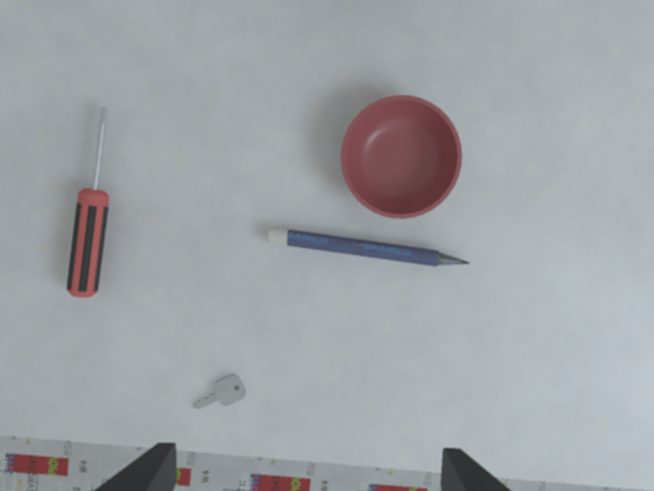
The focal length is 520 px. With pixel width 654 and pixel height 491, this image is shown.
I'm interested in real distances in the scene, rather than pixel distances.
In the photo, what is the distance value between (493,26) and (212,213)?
0.233m

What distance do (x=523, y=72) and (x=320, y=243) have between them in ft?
0.603

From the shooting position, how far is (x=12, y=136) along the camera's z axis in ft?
1.153

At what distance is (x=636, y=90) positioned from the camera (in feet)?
1.196

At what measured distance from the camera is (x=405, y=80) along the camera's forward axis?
35.8cm

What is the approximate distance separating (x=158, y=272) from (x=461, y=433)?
0.250 meters

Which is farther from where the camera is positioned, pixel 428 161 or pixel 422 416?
pixel 422 416

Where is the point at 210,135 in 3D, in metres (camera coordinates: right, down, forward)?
(-0.080, -0.075, 0.356)

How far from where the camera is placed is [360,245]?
0.357 metres

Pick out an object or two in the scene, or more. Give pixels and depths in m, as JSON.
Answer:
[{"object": "marker", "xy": [360, 247], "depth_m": 0.357}, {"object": "bowl", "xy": [401, 156], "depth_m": 0.359}, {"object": "screwdriver", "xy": [89, 229], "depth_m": 0.340}, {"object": "key", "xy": [224, 392], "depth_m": 0.372}]

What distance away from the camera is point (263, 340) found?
0.373 meters

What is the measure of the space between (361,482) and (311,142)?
1.194 metres

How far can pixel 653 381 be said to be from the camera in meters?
0.388

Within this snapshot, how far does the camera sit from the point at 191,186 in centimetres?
35.9

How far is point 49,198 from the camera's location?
0.357 meters

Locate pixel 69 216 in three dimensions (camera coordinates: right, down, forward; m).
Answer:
(-0.177, -0.020, 0.358)
